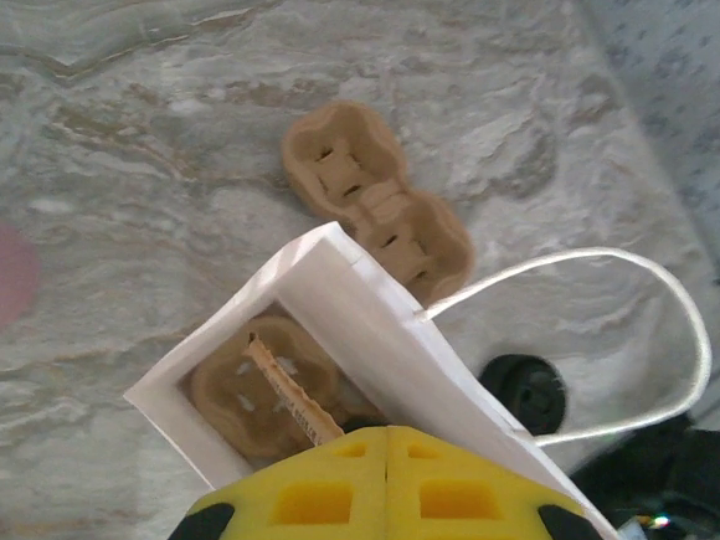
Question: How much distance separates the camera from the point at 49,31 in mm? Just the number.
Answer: 472

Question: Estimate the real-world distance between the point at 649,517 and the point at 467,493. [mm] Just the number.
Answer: 599

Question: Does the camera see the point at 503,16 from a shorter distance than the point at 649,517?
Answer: no

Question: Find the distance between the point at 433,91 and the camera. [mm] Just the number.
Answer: 565

